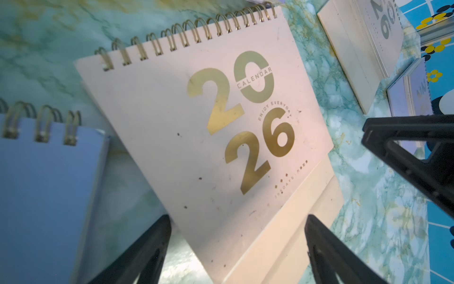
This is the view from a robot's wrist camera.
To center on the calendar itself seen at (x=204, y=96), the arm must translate left.
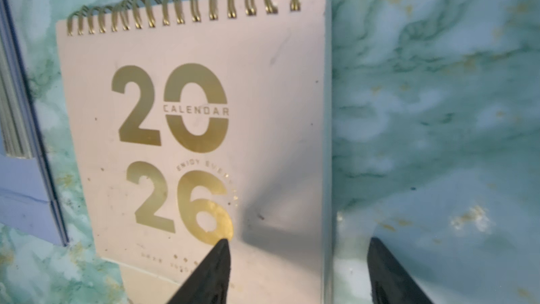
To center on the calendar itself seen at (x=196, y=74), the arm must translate left.
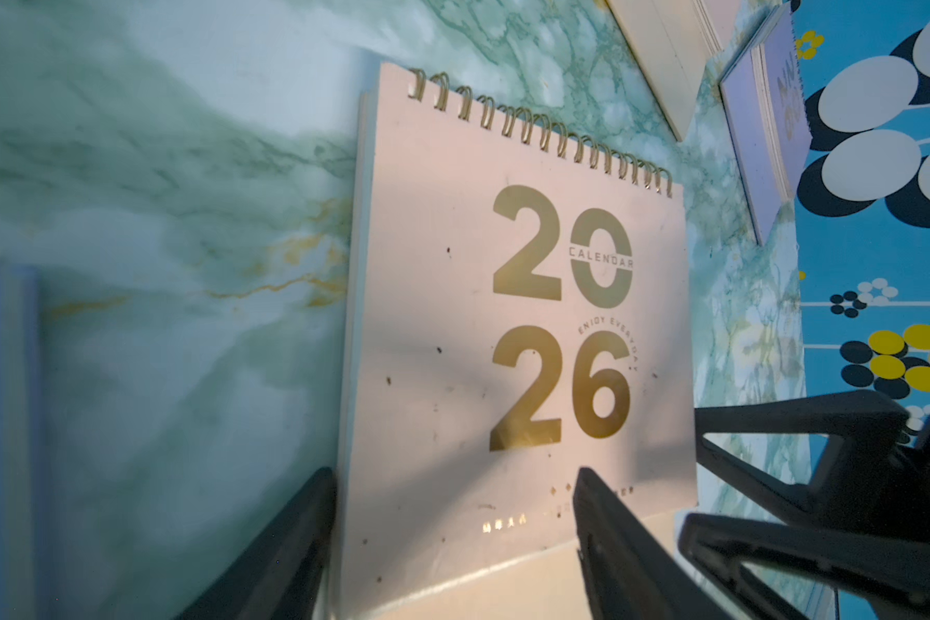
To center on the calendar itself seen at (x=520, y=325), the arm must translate right.
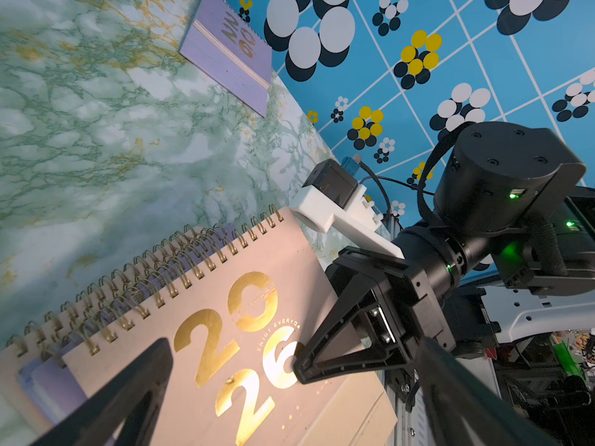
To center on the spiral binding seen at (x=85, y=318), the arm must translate left.
